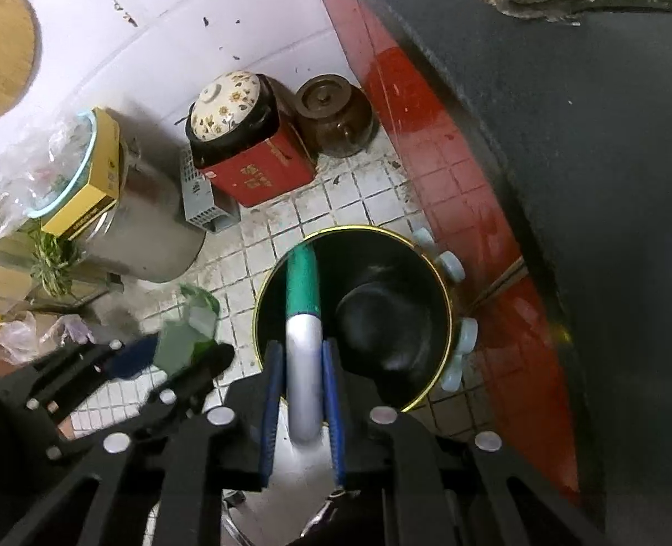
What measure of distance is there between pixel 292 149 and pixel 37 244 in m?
0.773

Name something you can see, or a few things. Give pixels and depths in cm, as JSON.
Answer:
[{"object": "green cap", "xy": [302, 282], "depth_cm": 13.9}, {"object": "steel pot", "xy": [147, 225], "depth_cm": 85.2}, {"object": "green shell", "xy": [183, 343], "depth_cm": 16.3}]

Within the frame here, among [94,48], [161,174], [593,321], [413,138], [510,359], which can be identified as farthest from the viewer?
[161,174]

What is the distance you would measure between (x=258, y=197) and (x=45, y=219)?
2.090 ft

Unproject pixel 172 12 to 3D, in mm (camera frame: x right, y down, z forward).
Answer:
(-371, -626, 562)

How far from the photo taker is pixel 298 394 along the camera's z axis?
11.1 cm

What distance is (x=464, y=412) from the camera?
29.91 inches

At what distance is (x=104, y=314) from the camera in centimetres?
115.8

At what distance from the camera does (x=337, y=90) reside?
0.824 m

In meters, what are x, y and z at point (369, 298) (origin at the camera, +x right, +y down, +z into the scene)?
(0.058, 0.044, 0.585)

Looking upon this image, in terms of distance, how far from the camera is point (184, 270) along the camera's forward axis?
1.072 metres

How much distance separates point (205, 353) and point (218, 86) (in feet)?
2.667

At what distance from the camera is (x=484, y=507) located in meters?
0.051

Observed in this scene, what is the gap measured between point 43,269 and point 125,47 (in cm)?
64.4

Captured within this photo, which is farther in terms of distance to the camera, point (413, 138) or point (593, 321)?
point (413, 138)

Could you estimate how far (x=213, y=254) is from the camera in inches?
41.79

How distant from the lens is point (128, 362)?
160 mm

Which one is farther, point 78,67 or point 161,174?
point 161,174
